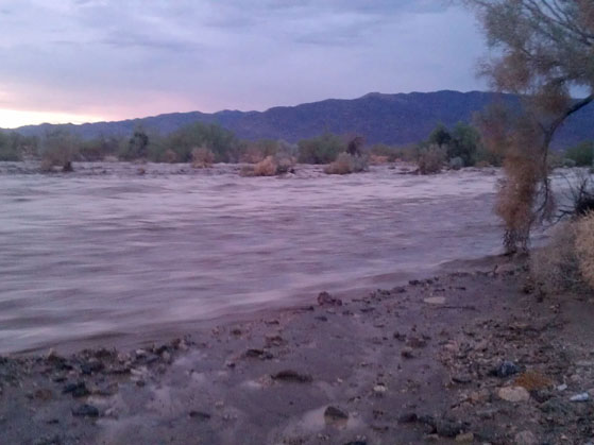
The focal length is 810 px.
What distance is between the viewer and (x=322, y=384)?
682 cm

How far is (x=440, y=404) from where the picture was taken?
20.5 ft

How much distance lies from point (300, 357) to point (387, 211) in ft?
49.1

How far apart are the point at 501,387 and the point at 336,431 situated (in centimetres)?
155

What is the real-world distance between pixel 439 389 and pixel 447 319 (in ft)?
8.62

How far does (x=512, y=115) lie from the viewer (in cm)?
1342

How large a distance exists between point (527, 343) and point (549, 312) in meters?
1.54

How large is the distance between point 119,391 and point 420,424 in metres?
2.37

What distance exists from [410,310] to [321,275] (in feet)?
9.26

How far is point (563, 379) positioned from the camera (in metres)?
6.66

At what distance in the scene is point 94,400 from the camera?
617 cm

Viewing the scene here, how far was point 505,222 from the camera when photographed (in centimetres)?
1384

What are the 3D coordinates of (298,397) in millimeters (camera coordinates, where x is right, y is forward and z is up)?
(8, 6505, -1400)

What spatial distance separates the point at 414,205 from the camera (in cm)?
2433

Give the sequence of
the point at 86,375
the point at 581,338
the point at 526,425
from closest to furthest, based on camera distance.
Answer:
the point at 526,425, the point at 86,375, the point at 581,338

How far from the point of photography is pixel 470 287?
11064mm

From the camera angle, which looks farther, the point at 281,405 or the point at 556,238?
the point at 556,238

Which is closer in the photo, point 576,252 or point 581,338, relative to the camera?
point 581,338

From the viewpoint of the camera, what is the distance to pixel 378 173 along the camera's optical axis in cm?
4300

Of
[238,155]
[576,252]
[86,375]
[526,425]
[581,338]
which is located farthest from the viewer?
[238,155]

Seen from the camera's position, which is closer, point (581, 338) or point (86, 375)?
point (86, 375)

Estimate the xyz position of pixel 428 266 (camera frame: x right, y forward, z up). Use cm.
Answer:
(214, 1324, -71)

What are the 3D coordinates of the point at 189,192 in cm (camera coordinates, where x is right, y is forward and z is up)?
(-358, 2714, 99)
